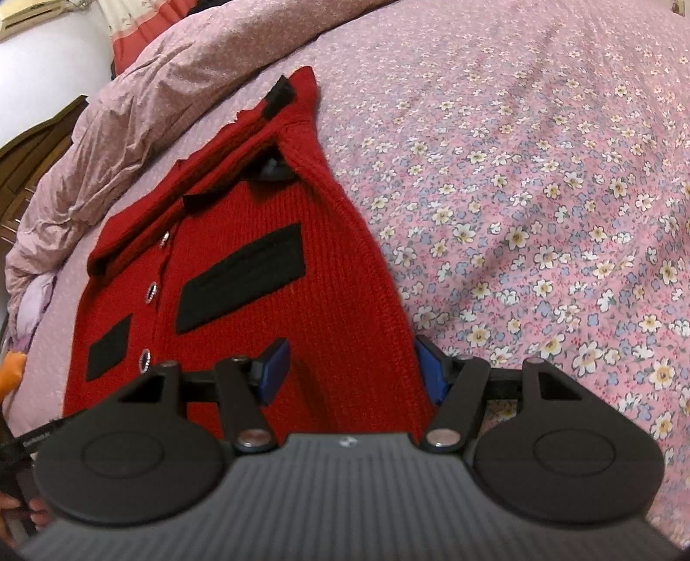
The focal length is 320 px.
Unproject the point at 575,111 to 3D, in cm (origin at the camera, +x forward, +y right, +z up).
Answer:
(15.5, 15.6, 11.3)

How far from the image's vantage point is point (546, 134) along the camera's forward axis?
0.520 ft

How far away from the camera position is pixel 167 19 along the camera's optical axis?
1.61m

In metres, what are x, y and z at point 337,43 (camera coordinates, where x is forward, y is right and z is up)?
(0.453, -0.015, 0.410)

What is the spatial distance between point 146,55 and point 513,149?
128.2 cm

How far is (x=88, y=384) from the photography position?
0.878 feet

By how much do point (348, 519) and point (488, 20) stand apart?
0.47 metres

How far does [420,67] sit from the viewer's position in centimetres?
27.3

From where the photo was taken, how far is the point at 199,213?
11.96 inches

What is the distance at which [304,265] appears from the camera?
190 millimetres

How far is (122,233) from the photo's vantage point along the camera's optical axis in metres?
0.34

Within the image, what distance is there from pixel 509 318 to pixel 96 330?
422 millimetres

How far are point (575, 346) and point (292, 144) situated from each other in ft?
0.78

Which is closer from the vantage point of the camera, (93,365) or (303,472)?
(303,472)

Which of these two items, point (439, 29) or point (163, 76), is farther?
point (163, 76)

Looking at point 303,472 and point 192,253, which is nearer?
point 303,472

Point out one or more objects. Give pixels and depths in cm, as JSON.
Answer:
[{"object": "cardigan", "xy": [267, 303], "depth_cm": 19.0}]

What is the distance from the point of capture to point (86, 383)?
0.27m
